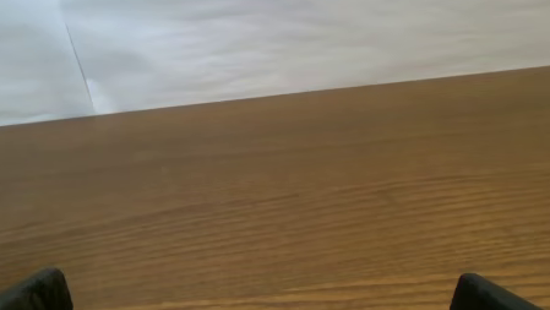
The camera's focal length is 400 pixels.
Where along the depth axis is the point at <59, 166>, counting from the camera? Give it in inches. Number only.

19.6

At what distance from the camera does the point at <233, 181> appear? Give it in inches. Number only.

17.4

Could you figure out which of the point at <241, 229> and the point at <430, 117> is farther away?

point at <430, 117>

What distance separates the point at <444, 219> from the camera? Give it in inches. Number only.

14.5

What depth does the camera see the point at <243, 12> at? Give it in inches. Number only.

22.4

